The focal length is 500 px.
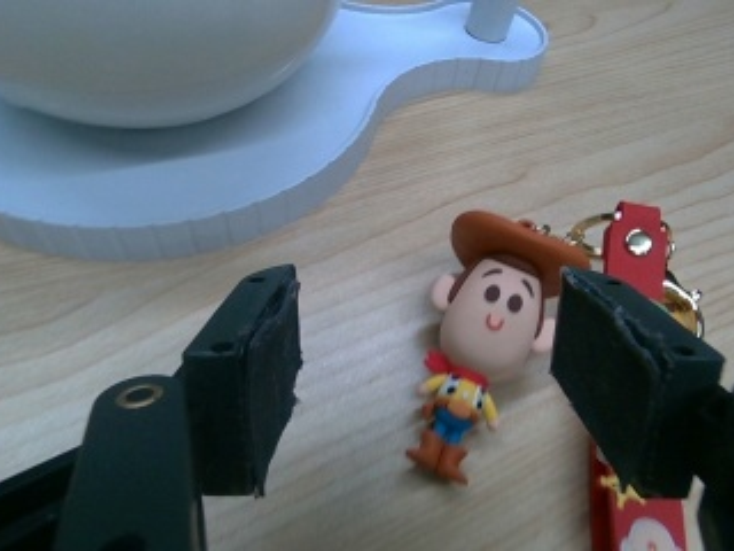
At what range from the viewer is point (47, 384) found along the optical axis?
0.130m

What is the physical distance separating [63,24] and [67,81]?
0.017 metres

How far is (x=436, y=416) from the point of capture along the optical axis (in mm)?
127

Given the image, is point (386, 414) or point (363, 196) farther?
point (363, 196)

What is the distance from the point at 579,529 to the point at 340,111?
0.502 feet

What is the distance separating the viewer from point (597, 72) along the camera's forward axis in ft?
0.799

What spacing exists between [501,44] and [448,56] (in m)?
0.031

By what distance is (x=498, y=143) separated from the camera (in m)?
0.204

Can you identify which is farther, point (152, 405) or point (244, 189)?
point (244, 189)

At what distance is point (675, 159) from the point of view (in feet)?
0.688

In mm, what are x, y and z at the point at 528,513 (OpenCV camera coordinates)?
(40, 59, 122)

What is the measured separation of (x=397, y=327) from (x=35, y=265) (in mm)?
109

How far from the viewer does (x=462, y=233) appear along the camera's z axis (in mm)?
147

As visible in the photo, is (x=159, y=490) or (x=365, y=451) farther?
(x=365, y=451)

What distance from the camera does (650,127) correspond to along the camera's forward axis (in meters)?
0.221

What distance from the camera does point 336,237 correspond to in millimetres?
167

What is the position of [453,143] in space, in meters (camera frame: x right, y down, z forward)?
(0.035, -0.053, 0.201)

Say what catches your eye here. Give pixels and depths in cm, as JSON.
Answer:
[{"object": "table", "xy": [696, 138], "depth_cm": 22.0}, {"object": "white stand", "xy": [182, 173], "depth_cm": 15.9}, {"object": "cowboy keychain", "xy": [480, 345], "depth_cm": 12.7}]
